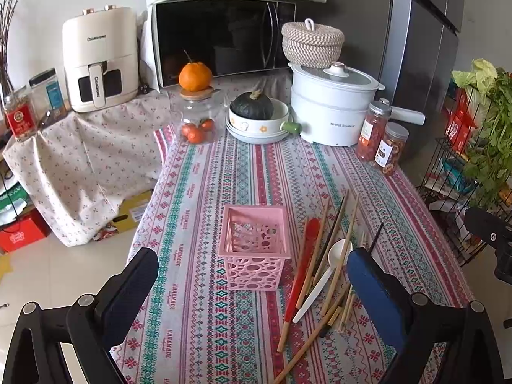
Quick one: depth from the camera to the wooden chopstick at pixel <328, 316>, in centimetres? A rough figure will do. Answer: Approx. 27 cm
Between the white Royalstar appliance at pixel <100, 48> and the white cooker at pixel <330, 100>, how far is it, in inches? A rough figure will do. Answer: Approx. 24 in
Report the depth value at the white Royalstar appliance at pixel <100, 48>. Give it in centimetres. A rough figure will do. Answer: Approx. 45 cm
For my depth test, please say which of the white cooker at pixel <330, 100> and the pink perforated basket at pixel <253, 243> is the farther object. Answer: The white cooker
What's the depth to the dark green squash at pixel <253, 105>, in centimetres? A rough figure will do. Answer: Approx. 54 cm
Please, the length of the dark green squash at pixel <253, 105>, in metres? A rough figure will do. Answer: Approx. 0.10 m
